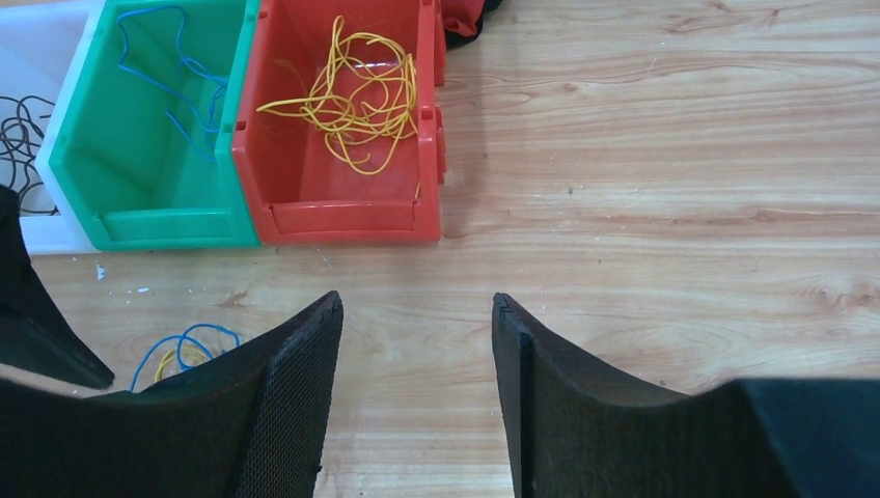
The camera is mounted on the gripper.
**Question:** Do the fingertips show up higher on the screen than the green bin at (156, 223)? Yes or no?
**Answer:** No.

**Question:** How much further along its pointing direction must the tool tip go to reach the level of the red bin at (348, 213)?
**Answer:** Approximately 0.116 meters.

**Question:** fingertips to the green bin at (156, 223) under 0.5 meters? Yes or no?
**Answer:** Yes.

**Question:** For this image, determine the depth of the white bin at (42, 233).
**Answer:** Approximately 0.307 meters.

